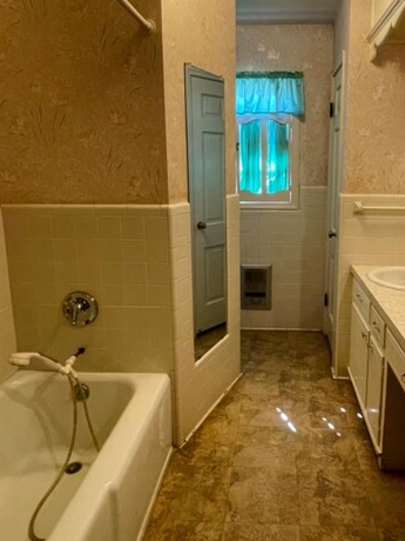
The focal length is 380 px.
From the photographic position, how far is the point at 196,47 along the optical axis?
186 centimetres

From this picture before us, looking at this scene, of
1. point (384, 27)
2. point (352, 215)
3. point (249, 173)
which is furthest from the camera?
point (249, 173)

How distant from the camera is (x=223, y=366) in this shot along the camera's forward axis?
8.12 ft

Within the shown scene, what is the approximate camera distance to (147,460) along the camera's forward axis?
170cm

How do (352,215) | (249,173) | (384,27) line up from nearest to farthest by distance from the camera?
(384,27), (352,215), (249,173)

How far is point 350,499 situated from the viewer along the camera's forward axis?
172 cm

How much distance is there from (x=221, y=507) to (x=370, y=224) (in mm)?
1685

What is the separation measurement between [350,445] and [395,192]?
146cm

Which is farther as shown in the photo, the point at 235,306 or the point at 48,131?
the point at 235,306

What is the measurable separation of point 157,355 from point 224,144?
1205mm

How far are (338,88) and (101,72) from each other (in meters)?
1.58

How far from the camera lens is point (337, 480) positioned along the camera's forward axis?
1.82 m

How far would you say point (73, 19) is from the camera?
5.49ft

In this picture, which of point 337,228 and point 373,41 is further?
point 337,228

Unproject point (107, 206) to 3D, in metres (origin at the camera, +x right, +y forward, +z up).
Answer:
(-0.42, 1.86, 0.31)

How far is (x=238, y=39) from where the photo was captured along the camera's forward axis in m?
2.79

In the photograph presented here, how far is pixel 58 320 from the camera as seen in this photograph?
6.70ft

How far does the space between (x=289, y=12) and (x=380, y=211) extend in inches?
62.3

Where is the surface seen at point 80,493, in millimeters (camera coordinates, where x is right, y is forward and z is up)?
(-352, 1316, -664)

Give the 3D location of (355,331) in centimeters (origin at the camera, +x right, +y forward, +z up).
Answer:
(95, 228, -36)

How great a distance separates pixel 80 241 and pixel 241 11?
2.01m

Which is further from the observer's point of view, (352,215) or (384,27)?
(352,215)

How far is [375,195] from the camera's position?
7.25ft
